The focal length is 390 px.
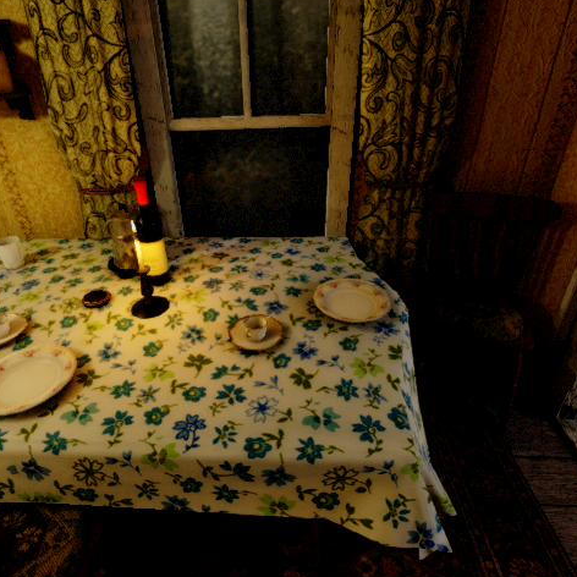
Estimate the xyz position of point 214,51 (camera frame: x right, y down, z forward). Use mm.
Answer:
(-360, -1146, 1788)

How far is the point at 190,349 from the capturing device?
1357 mm

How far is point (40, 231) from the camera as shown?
2229 millimetres

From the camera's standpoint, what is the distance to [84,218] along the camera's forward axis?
206cm

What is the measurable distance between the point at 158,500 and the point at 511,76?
224 cm

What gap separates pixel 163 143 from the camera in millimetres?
1954

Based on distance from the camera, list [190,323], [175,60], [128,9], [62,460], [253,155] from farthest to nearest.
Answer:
[253,155], [175,60], [128,9], [190,323], [62,460]

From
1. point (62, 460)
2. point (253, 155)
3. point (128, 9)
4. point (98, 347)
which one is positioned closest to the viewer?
point (62, 460)

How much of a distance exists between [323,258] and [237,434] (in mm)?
1028

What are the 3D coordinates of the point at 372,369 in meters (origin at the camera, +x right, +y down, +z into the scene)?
(0.26, 0.25, 1.29)

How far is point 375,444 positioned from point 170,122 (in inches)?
68.4

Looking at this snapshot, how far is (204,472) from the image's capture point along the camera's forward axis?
1079mm

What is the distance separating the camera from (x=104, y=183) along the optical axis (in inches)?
77.4

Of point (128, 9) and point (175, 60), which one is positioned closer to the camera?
point (128, 9)

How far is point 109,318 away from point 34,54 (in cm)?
137

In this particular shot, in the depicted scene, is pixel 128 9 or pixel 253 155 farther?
pixel 253 155

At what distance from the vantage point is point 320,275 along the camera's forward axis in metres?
1.77

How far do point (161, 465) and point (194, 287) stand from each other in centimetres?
78

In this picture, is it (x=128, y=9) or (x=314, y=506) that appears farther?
(x=128, y=9)

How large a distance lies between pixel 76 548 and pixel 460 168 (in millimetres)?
2219

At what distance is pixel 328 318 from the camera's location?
59.5 inches

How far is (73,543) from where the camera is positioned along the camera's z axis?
1.10 m

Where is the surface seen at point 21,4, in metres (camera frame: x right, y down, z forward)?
(-1.22, -1.30, 1.60)
